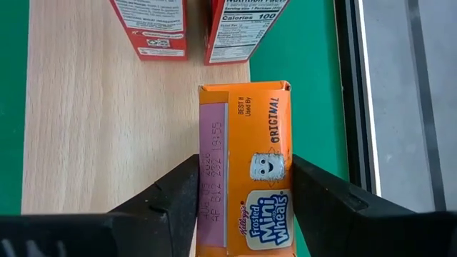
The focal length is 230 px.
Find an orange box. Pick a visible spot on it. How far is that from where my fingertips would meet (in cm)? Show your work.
Where the fingertips would meet: at (250, 169), depth ≈ 10.9 cm
Orange box: at (246, 164), depth ≈ 9.1 cm
Forward = object depth − fingertip depth = 9.1 − 10.9 = -1.8 cm
Right of the fingertips ≈ -0.3 cm
Down from the fingertips ≈ -0.5 cm
Total distance = √(forward² + right² + down²) = √((-1.8)² + (-0.3)² + (-0.5)²) = 1.9 cm
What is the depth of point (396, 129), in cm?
120.0
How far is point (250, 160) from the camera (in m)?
0.091
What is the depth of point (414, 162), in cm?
120.4
